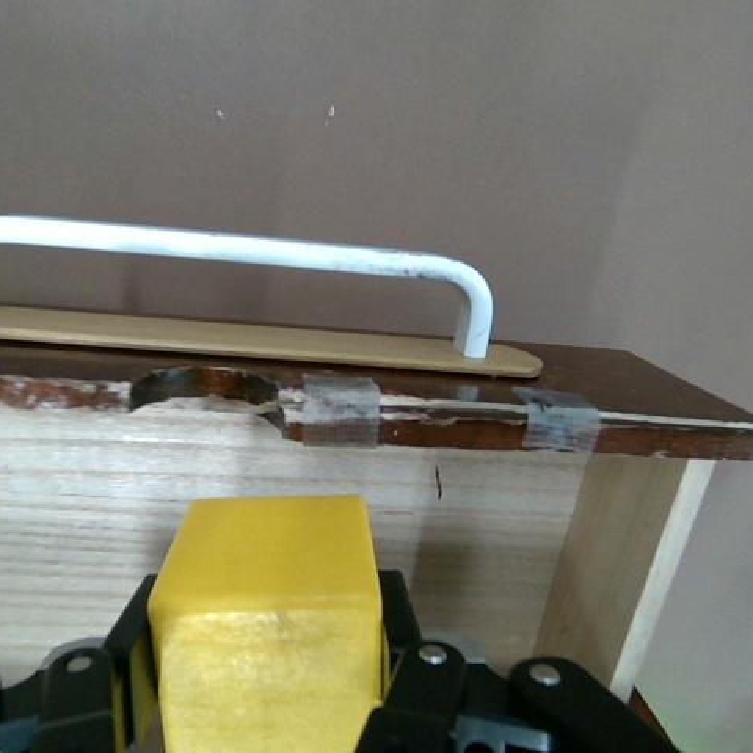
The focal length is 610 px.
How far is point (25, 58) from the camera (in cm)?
28.0
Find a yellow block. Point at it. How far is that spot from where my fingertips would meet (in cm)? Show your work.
Where the fingertips would meet: pixel (272, 599), depth ≈ 16.4 cm
Yellow block: pixel (265, 603), depth ≈ 12.4 cm
Ahead = object depth − fingertip depth = 12.4 − 16.4 = -4.0 cm
Right of the fingertips ≈ 0.1 cm
Down from the fingertips ≈ -1.4 cm
Distance = √(ahead² + right² + down²) = √((-4.0)² + 0.1² + (-1.4)²) = 4.2 cm
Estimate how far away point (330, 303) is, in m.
0.335
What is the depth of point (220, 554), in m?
0.139
